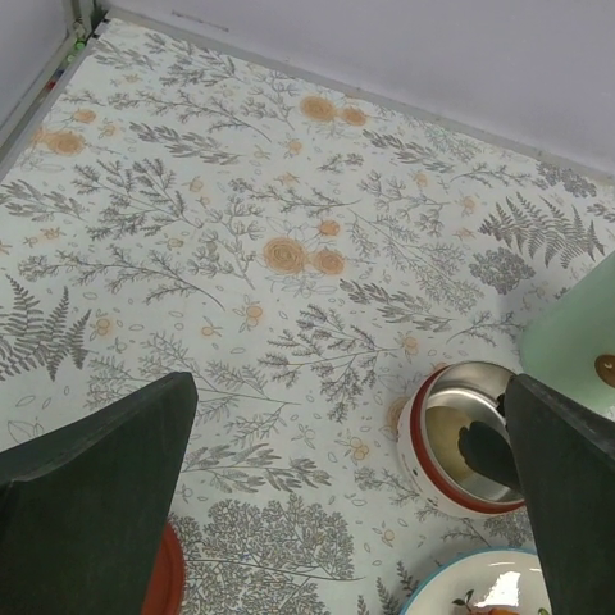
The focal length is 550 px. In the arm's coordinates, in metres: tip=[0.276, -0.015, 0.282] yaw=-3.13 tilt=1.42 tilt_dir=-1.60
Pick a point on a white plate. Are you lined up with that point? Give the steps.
White plate: at (497, 573)
Spot straight below the gripper: (252, 541)
Gap right in the picture ~ 0.178 m
Gap up in the picture ~ -0.016 m
Picture right, in the arm's axes = (cos(yaw), sin(yaw)) = (cos(-3.13), sin(-3.13)) = (-1.000, -0.012)
Picture up, in the arm's axes = (-sin(yaw), cos(yaw)) = (0.012, -1.000)
Move = gap right * picture right + gap up * picture up = 0.178 * (-1.000, -0.012) + (-0.016) * (0.012, -1.000) = (-0.178, 0.014) m
Target = tip + move = (0.276, -0.015) + (-0.178, 0.014) = (0.098, -0.001) m
Distance to move = sqrt((-0.178)**2 + 0.014**2) = 0.179 m
Lined up (within 0.02 m)? 0.179 >= 0.02, so no
